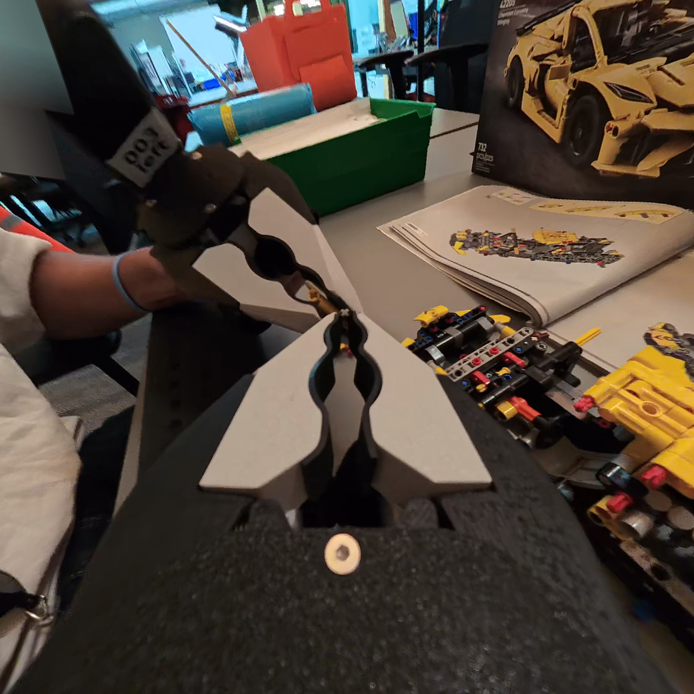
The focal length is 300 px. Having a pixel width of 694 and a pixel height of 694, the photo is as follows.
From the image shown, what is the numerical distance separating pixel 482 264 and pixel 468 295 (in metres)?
0.041

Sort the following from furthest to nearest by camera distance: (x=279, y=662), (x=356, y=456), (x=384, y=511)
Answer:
(x=356, y=456)
(x=384, y=511)
(x=279, y=662)

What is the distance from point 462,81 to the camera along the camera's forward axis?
95.2 centimetres

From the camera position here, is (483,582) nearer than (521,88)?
Yes

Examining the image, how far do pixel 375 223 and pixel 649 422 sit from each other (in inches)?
15.43

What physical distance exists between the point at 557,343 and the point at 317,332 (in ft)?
0.688

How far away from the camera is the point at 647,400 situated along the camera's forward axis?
129mm

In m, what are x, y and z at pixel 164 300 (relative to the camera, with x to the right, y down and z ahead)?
(-0.199, -0.050, 0.324)

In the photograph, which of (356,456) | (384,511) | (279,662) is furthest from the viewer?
(356,456)

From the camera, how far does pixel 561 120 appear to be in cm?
35.2

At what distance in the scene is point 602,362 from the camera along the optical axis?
21.2 cm

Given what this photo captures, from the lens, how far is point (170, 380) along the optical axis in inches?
9.63

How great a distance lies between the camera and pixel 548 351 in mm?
236

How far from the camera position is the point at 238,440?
74mm

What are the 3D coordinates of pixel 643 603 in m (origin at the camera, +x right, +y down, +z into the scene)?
(0.128, 0.111, 0.127)

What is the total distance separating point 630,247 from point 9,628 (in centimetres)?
51.4

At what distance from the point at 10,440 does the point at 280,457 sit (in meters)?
0.283

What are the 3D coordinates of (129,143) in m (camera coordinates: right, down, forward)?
(-0.115, -0.107, 0.159)

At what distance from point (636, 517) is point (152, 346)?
34.8 centimetres

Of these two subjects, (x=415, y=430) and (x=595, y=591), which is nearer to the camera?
(x=595, y=591)

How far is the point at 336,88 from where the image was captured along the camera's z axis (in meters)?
1.153

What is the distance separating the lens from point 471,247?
34.3cm

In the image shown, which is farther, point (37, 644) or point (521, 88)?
point (521, 88)
